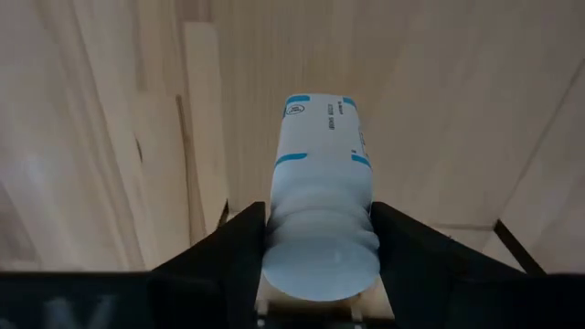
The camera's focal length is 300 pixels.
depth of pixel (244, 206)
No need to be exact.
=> 21 cm
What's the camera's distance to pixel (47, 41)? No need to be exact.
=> 20 cm
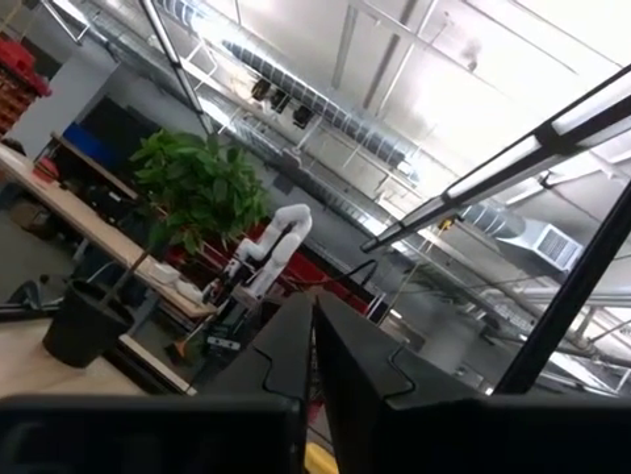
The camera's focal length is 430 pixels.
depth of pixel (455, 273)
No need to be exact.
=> 471 cm
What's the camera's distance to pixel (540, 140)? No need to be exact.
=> 199 cm
